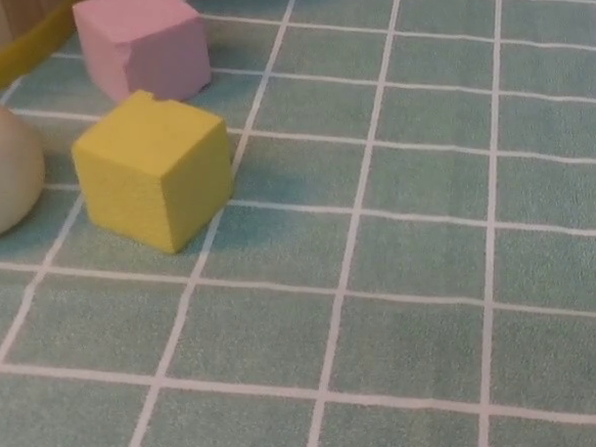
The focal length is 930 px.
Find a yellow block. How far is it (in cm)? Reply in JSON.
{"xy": [153, 170], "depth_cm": 28.7}
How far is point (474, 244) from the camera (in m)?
0.320
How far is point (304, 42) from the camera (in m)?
0.405
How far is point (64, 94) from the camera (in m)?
0.371
